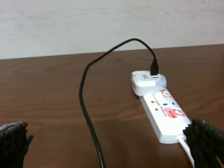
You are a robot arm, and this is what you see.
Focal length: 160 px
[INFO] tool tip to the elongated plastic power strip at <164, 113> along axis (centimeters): 17
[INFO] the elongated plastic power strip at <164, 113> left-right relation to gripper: right
